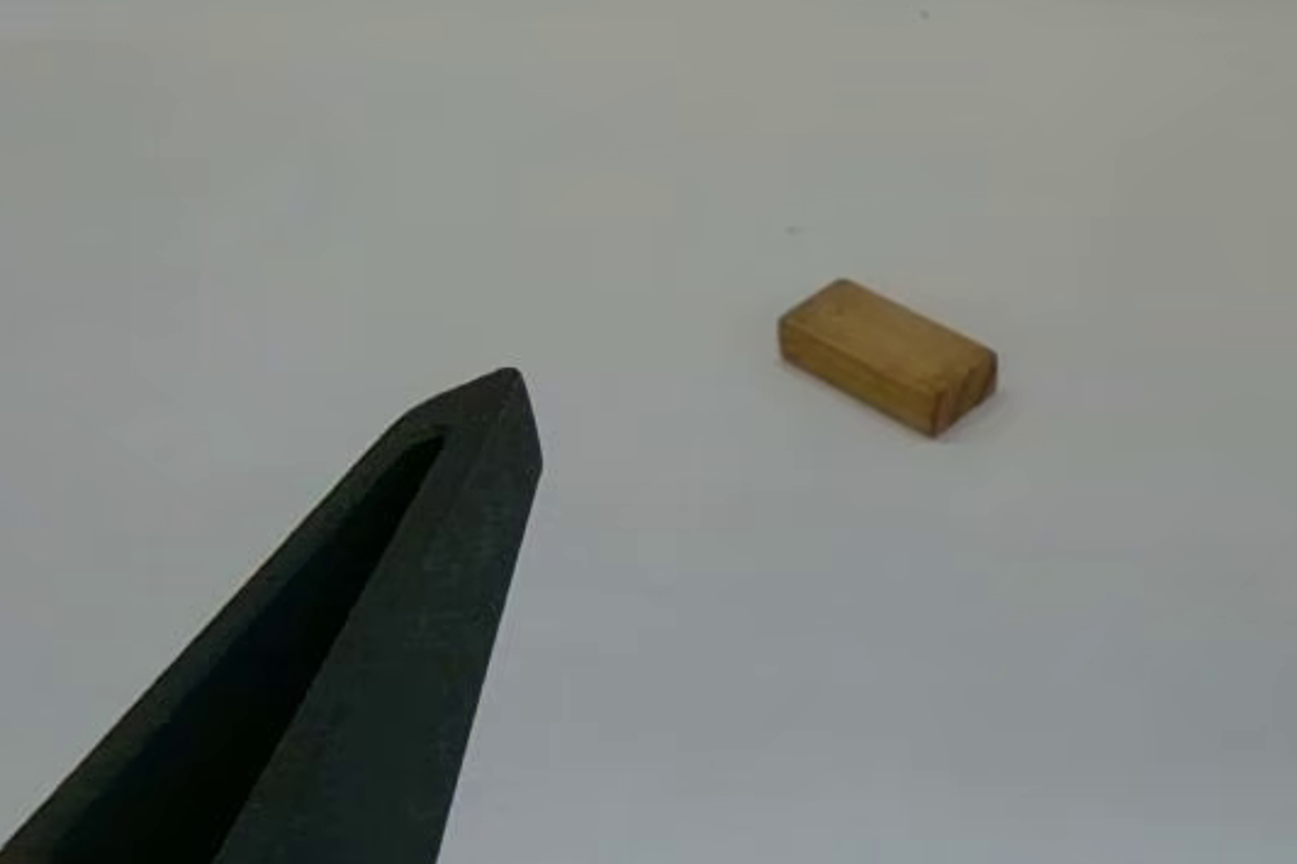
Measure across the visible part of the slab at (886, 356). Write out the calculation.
True span ≈ 6.0 cm
Opposite edges: (793, 310), (980, 403)
Apparent span = sqrt((980 - 793)^2 + (403 - 310)^2) = 209 px
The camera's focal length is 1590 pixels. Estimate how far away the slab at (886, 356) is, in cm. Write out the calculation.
Distance from the camera = focal length * true span / apparent span = 1590 * 6.0 / 209 = 45.6 cm
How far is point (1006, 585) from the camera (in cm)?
39.6
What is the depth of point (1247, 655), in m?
0.380
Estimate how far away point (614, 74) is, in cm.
59.4
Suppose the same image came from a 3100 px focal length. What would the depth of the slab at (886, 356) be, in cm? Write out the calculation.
Distance from the camera = focal length * true span / apparent span = 3100 * 6.0 / 209 = 89.0 cm
